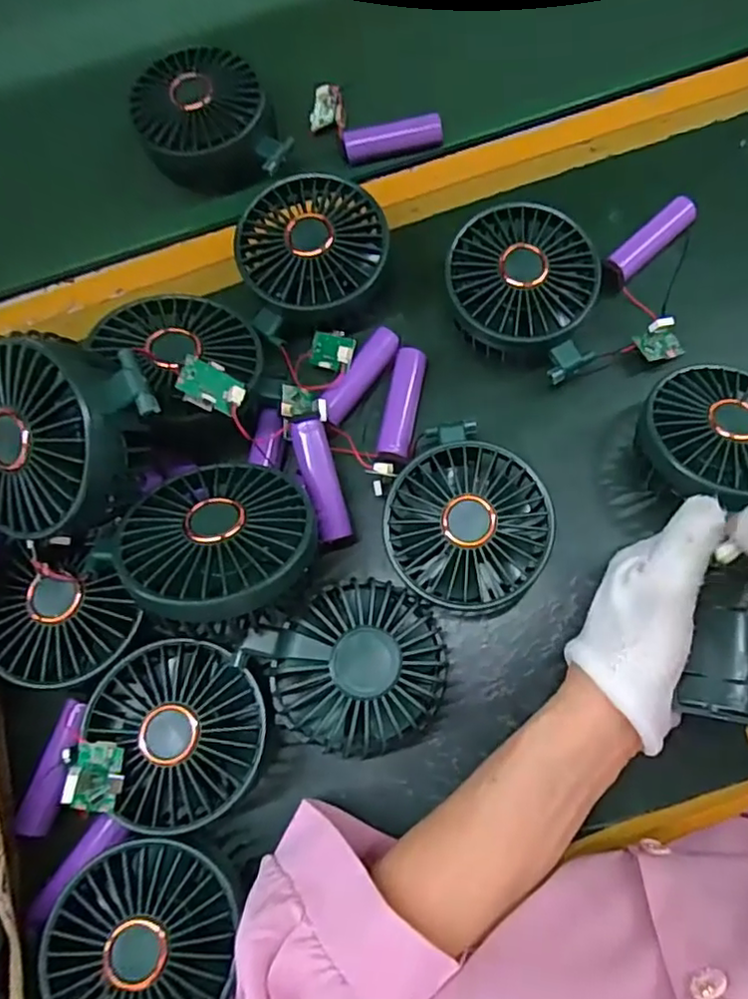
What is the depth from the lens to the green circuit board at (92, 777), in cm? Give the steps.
Edges: (92, 742), (92, 813)
Actual size across the view ≈ 3.2 cm
Size in the image = 813 − 742 = 71 px
Focal length ≈ 610 px
Depth = focal length × actual size ÷ size in the image = 610 × 3.2 ÷ 71 = 27.5 cm
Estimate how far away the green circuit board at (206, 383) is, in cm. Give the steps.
Edges: (178, 371), (242, 402)
Actual size across the view ≈ 3.5 cm
Size in the image = √((242 − 178)² + (402 − 371)²) = 71 px
Depth = focal length × actual size ÷ size in the image = 610 × 3.5 ÷ 71 = 30.1 cm
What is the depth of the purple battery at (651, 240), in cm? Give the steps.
Edges: (614, 272), (693, 202)
Actual size across the view ≈ 6.7 cm
Size in the image = √((693 − 614)² + (272 − 202)²) = 106 px
Depth = focal length × actual size ÷ size in the image = 610 × 6.7 ÷ 106 = 38.6 cm
